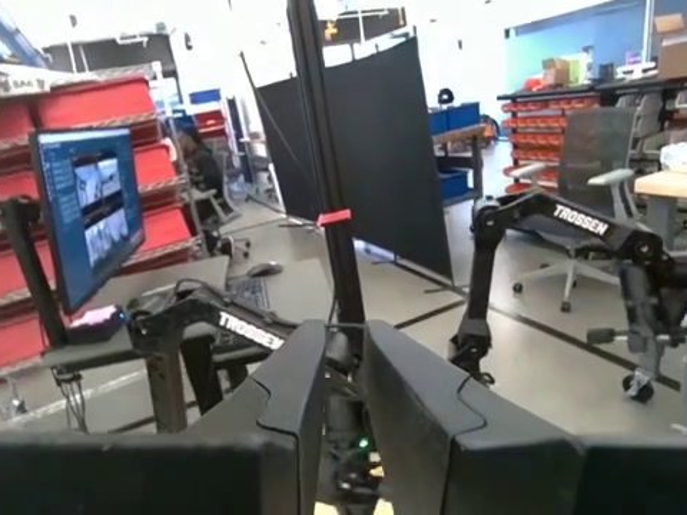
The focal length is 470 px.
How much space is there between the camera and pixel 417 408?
0.234 feet

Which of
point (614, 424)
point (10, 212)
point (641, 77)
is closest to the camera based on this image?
point (10, 212)

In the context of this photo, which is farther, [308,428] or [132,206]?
[132,206]

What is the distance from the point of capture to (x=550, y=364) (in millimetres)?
2475

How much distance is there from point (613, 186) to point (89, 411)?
317.9 centimetres

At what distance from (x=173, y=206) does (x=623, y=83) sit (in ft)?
9.466

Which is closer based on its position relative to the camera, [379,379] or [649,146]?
[379,379]

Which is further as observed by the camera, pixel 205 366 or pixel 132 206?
pixel 132 206

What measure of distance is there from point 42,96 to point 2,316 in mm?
1099

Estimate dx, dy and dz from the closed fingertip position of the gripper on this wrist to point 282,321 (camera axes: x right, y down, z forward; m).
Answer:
(-0.084, 0.065, 0.510)

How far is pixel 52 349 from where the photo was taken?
114.9 cm

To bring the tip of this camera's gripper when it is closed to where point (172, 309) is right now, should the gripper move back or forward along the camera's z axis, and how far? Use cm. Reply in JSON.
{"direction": "forward", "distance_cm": 49.0}

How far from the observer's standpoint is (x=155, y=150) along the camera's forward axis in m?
2.398

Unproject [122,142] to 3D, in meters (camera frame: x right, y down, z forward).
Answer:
(-0.730, -0.381, 1.475)

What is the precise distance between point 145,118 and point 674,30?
9.494ft

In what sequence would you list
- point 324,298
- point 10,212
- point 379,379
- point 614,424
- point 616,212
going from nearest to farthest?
1. point 379,379
2. point 10,212
3. point 324,298
4. point 614,424
5. point 616,212

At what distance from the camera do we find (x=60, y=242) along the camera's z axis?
39.88 inches

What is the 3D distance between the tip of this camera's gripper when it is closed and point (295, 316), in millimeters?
1215

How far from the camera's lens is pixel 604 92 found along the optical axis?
10.542 ft

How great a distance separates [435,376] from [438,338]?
2914 millimetres

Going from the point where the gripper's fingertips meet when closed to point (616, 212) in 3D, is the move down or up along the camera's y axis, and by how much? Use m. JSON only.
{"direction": "up", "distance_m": 0.264}

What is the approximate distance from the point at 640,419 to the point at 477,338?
154.7cm

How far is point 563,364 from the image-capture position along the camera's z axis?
8.069 feet

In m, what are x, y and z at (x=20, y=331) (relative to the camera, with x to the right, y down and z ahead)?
(-1.627, 0.372, 2.196)

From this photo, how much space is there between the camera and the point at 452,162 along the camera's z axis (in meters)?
4.249

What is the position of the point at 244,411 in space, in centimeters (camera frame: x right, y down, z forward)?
(-1.4, 2.1, 6.3)

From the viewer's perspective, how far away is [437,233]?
3486 millimetres
